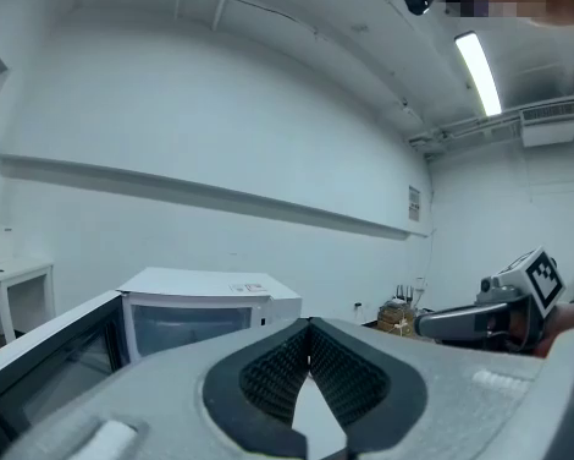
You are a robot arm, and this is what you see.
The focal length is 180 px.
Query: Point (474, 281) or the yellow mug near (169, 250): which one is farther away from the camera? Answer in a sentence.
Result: This image doesn't seem to have a yellow mug in it.
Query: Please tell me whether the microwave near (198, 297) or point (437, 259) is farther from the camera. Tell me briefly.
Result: point (437, 259)
